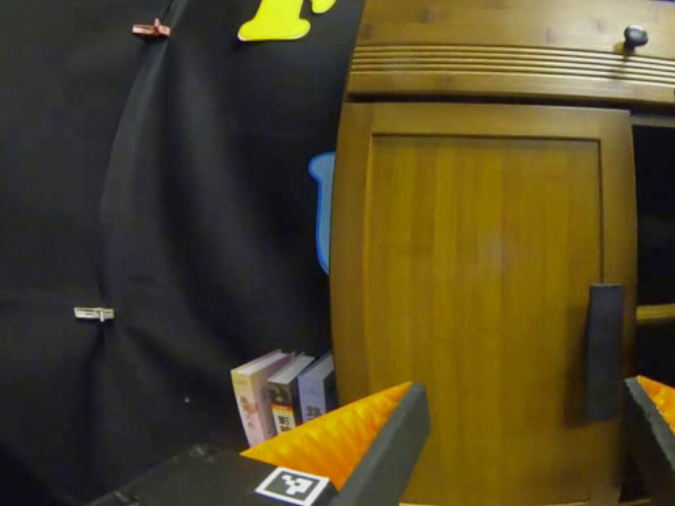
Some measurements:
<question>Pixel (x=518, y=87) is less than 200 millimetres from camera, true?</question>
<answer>no</answer>
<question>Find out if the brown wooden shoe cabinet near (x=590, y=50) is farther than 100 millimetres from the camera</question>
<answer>yes</answer>
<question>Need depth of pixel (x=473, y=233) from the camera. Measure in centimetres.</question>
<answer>Maybe 35.2 centimetres.</answer>
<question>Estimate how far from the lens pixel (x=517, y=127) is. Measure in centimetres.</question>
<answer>33.0 centimetres or so.</answer>
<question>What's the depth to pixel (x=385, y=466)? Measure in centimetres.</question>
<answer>Looks like 11.3 centimetres.</answer>
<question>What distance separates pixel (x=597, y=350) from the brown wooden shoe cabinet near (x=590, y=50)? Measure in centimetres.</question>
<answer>roughly 32.6 centimetres</answer>
